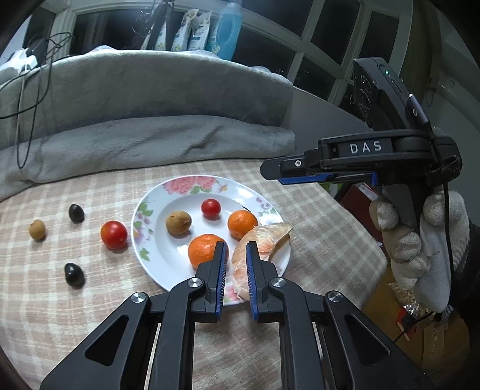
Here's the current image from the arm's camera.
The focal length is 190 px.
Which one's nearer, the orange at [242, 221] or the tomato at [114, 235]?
The tomato
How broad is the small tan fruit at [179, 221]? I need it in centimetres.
Approx. 2.9 centimetres
